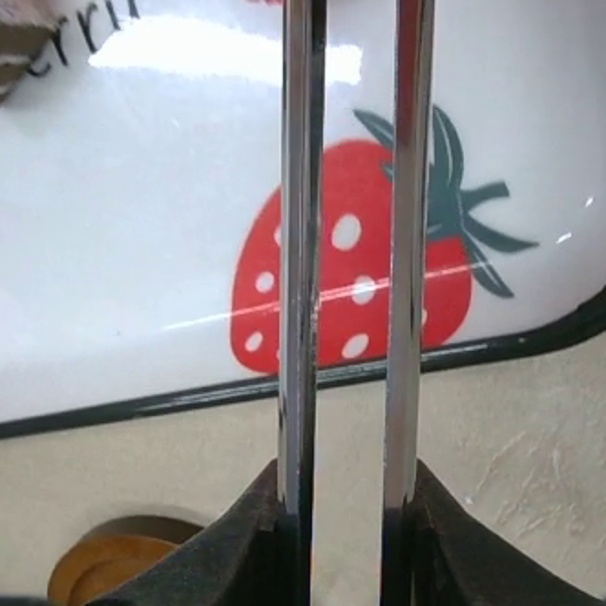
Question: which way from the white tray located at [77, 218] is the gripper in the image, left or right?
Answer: right

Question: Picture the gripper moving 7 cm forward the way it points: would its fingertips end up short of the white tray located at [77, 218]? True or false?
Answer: true

